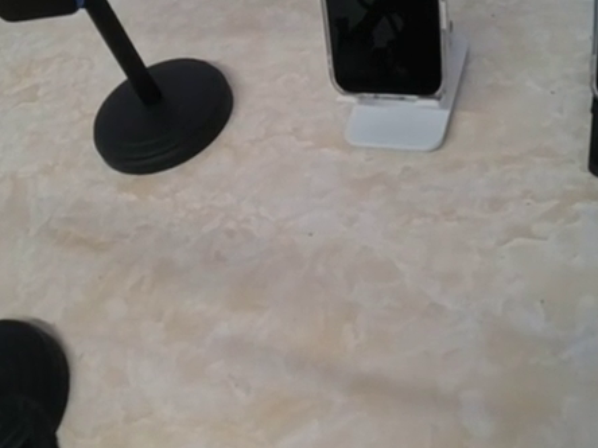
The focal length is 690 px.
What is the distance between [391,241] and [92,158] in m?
0.256

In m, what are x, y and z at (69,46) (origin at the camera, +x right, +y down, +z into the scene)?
(-0.224, -0.174, 0.640)

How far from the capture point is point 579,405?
31.0 cm

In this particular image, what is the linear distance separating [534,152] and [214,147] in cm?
21.9

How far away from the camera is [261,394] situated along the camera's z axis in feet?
1.182

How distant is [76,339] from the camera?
1.367 ft

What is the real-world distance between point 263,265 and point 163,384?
0.301 ft

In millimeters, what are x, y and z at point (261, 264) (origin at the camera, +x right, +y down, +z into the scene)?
(-22, 24, 414)

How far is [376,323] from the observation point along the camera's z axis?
36.8 centimetres

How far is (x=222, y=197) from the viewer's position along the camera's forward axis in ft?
1.495

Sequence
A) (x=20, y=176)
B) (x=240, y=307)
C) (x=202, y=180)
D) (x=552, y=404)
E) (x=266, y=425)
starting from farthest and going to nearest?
(x=20, y=176)
(x=202, y=180)
(x=240, y=307)
(x=266, y=425)
(x=552, y=404)

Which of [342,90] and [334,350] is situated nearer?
[334,350]

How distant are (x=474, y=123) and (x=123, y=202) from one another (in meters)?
0.248

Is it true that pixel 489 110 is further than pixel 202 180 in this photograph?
No

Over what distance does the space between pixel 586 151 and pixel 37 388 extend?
0.357 metres

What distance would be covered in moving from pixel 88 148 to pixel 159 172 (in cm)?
8.2

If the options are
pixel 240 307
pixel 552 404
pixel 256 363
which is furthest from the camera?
pixel 240 307

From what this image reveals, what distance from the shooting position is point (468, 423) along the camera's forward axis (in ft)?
1.051

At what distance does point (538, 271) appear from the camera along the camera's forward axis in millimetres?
359

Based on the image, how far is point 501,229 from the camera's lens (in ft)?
1.252

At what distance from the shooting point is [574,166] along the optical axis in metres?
0.393

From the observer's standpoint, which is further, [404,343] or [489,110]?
[489,110]

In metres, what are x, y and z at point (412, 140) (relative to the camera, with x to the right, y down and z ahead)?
(0.072, -0.053, 0.433)
